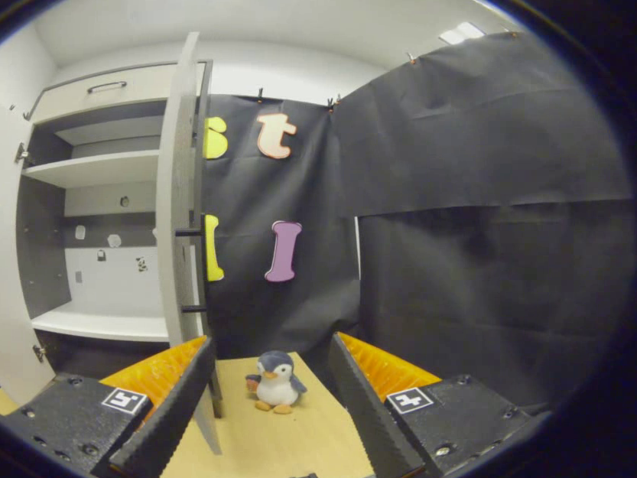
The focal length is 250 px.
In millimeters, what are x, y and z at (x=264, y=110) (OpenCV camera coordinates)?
(-239, -738, 1058)

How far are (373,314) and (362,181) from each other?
0.67m

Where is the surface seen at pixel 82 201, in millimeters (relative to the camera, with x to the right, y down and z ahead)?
(-759, -151, 516)

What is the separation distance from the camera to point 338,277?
3.975 feet

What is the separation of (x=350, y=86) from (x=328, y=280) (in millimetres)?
1366

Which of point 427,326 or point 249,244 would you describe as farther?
point 249,244

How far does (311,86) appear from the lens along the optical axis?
1191mm

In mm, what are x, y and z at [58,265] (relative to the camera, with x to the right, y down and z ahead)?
(-794, 95, 429)

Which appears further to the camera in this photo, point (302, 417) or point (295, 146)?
point (295, 146)

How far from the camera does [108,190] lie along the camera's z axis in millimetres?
563

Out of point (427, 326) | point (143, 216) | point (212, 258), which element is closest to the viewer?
point (143, 216)

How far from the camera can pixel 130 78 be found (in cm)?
34.4

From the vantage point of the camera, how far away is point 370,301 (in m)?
1.08

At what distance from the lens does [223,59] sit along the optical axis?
97.9cm

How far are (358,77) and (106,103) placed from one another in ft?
5.19

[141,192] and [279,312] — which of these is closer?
[141,192]

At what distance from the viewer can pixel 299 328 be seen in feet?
3.75

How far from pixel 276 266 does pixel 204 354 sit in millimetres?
975

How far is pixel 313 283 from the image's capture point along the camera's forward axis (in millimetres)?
1171

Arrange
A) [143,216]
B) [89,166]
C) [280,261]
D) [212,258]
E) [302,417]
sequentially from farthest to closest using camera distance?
1. [280,261]
2. [212,258]
3. [143,216]
4. [302,417]
5. [89,166]

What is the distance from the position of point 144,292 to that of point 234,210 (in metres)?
0.54

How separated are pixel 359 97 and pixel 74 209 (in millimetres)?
1346

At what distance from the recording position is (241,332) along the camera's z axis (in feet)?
3.32
